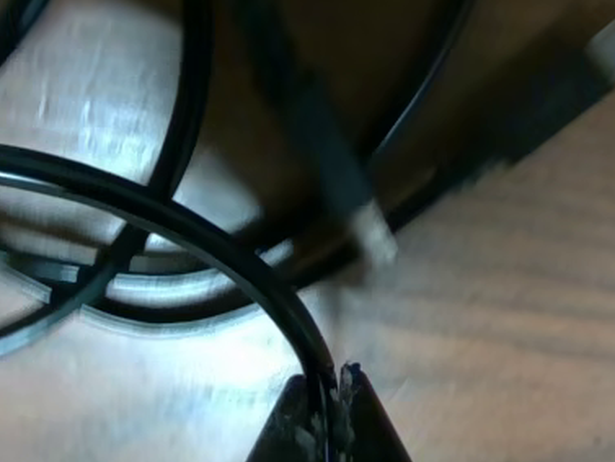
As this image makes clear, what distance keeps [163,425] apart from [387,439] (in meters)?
0.075

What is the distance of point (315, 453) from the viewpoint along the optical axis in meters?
0.067

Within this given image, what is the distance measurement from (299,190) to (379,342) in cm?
4.1

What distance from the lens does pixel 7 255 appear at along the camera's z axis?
102 mm

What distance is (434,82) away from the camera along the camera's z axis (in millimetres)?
89

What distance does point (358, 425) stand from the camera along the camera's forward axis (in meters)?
0.072

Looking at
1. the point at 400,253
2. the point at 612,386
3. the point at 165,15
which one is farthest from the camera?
the point at 612,386

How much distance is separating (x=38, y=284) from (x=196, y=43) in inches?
2.26

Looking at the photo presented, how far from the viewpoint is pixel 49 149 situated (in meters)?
0.093

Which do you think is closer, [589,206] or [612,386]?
[589,206]

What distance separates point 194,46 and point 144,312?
0.180 feet

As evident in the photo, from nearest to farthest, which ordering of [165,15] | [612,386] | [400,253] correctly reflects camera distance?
[165,15], [400,253], [612,386]

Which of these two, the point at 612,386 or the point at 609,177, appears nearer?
the point at 609,177

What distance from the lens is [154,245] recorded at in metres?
0.102

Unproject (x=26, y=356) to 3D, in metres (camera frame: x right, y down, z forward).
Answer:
(-0.061, 0.027, 0.116)

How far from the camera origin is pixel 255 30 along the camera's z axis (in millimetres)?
84

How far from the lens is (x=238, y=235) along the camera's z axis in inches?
4.04

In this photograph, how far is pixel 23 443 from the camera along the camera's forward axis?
129mm

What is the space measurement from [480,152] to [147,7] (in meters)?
0.060

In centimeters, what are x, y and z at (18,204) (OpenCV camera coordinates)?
(-5.3, -0.5, 9.8)

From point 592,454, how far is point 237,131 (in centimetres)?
12.6

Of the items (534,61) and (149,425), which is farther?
(149,425)

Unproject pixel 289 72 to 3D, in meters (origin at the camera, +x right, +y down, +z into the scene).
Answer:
(-0.003, -0.026, 0.086)
